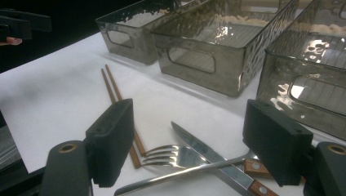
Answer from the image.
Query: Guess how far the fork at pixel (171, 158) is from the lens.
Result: Looks like 17.8 centimetres.
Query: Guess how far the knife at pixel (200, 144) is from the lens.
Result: Looks like 19.1 centimetres.
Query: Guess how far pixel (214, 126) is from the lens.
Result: Looks like 22.0 centimetres.
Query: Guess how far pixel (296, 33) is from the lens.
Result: Looks like 26.2 centimetres.
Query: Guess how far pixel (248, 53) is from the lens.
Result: Looks like 21.2 centimetres.
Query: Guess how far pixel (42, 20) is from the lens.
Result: Looks like 29.8 centimetres.
